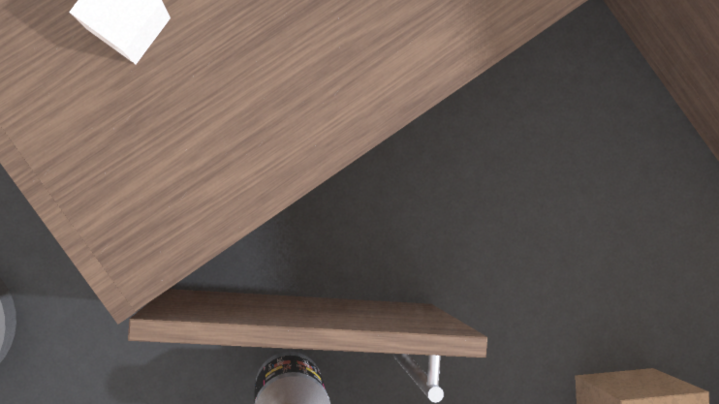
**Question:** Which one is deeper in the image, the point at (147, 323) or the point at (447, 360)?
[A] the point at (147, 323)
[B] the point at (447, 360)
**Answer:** [B]

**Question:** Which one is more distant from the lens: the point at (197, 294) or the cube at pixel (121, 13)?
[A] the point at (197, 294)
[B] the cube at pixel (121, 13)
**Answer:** [A]

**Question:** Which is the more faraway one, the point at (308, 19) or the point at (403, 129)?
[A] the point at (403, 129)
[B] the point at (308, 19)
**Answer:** [A]

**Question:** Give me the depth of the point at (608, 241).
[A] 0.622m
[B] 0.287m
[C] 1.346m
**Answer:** [A]

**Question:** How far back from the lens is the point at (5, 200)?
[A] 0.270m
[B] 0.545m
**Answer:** [B]

